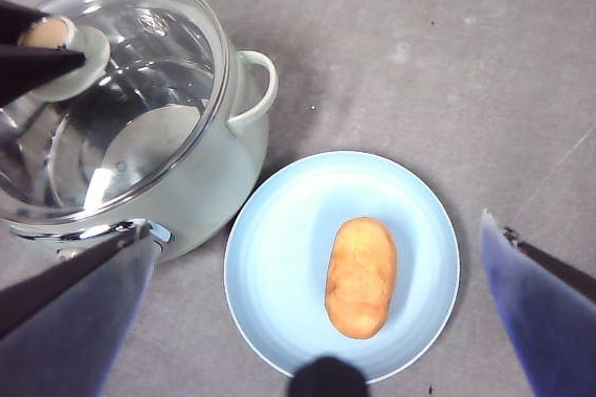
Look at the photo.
1. If a left-to-right scan line sweeps across the photo, does it pass the gripper after or before the lid?
after
2. Would a person facing the camera need to reach to their right to get the lid?
yes
